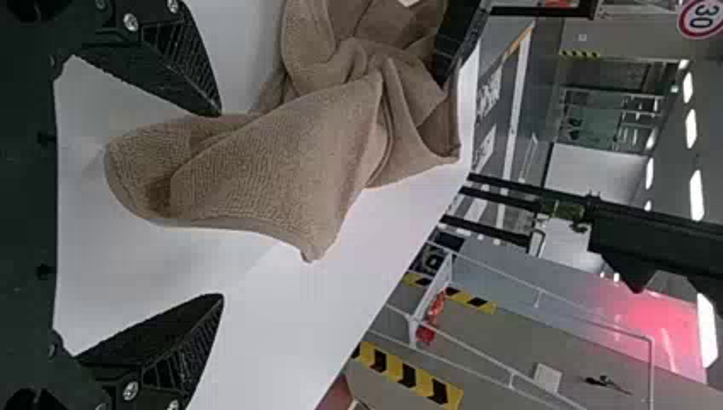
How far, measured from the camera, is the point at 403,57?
34.9cm

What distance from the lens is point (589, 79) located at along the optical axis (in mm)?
7398

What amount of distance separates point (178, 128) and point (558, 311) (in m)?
2.487

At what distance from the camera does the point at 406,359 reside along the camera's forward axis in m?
2.156

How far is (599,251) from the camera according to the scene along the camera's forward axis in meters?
1.911

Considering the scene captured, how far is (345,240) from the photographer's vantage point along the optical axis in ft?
1.548

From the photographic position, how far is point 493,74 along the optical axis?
12.248 feet

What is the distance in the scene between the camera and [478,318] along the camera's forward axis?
2326mm

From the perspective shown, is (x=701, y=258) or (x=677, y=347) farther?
(x=677, y=347)

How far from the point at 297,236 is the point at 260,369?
232 millimetres

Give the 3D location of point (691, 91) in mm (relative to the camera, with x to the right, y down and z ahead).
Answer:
(6143, -2119, 6954)

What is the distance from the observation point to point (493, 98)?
13.051 feet

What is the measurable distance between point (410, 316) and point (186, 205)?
72.54 inches

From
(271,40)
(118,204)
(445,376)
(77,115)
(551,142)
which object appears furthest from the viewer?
(551,142)

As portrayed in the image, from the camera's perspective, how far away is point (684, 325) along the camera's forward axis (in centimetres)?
215.5

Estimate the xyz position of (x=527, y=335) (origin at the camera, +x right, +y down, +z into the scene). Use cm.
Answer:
(95.7, 78.7, 219.3)

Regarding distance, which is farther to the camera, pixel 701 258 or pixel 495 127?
pixel 495 127

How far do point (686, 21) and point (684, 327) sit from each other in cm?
304.4

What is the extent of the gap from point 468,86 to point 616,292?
2328 millimetres

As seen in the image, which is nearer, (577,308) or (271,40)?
(271,40)

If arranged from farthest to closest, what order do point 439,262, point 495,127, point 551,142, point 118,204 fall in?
1. point 551,142
2. point 495,127
3. point 439,262
4. point 118,204

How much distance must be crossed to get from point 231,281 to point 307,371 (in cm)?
21.6

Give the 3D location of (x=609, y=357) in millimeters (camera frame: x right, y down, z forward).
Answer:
(1335, 849, 2018)
